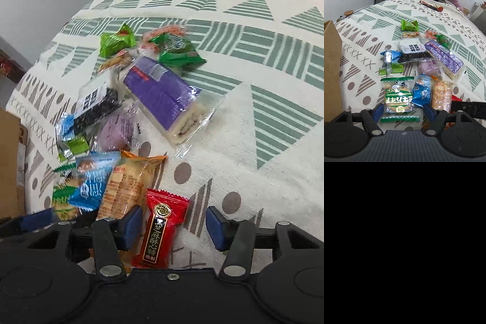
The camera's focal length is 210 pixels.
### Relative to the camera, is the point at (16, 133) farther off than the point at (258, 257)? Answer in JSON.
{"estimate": true}

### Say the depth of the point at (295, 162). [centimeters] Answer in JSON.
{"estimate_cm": 13.8}

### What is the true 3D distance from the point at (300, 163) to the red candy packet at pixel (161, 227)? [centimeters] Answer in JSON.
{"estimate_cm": 11.5}

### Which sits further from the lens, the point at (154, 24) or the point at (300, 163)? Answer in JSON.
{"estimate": "point at (154, 24)"}

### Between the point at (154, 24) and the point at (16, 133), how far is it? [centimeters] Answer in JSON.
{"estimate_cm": 27.2}

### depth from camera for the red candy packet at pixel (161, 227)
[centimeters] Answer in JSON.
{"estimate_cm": 14.5}

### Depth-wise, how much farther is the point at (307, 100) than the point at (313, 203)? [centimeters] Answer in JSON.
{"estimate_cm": 2.8}

